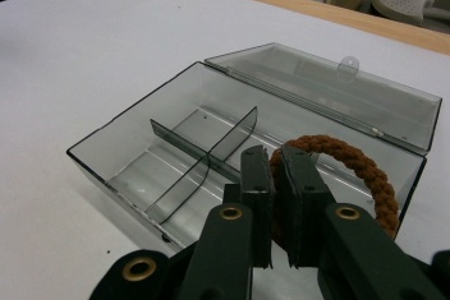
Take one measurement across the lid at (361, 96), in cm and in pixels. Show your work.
Actual size ≈ 20.2 cm
Opposite edges: (250, 49), (433, 127)
Size in the image = √((433 - 250)² + (127 - 49)²) = 199 px
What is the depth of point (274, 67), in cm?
29.5
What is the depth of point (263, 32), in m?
0.348
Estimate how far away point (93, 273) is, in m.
0.165
